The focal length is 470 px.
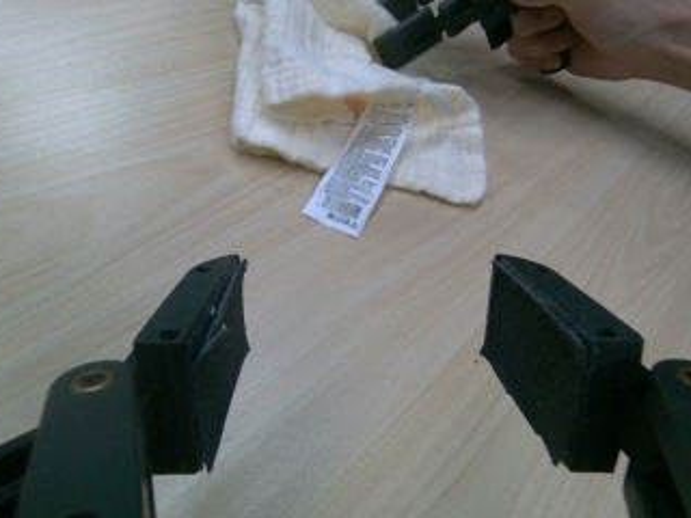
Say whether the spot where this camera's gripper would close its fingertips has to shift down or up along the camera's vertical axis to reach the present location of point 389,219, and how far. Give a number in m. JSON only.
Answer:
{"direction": "up", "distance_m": 0.027}

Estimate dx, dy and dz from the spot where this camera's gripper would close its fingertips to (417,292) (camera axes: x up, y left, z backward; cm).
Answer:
(-0.7, -2.8, -9.3)

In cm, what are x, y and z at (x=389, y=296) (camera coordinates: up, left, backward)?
(-1.6, -1.9, -20.2)

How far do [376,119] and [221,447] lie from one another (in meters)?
0.20

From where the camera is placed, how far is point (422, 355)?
0.19 meters

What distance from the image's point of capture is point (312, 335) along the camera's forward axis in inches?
7.08

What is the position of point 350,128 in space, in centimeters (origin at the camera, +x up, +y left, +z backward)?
(7.4, -0.3, -26.5)

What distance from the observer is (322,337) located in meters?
0.18

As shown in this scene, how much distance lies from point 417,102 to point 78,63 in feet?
0.61

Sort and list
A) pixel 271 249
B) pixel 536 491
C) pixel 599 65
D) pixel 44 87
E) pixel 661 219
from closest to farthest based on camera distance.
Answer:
pixel 536 491 < pixel 271 249 < pixel 44 87 < pixel 661 219 < pixel 599 65

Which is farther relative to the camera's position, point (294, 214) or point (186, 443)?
point (294, 214)

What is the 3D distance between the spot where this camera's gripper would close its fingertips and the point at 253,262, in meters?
0.09

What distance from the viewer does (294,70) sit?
0.25 meters

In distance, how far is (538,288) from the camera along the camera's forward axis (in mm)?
87

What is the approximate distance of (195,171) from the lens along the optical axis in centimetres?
21.6

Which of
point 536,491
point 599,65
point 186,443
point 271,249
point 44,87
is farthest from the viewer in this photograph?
point 599,65

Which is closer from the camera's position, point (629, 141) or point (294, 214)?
point (294, 214)

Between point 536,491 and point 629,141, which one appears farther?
point 629,141

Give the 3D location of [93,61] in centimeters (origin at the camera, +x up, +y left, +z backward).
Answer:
(10.8, 13.7, -24.7)

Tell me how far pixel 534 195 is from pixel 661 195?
10.4cm

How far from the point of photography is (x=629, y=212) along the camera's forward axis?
0.29m

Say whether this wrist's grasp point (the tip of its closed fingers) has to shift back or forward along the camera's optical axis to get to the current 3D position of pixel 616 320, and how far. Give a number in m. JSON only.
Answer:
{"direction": "back", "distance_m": 0.038}

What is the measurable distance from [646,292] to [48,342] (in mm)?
273

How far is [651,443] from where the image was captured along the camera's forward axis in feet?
0.21

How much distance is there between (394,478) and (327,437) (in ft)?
0.08

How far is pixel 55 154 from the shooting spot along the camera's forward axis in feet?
0.66

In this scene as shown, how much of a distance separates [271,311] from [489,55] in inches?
12.23
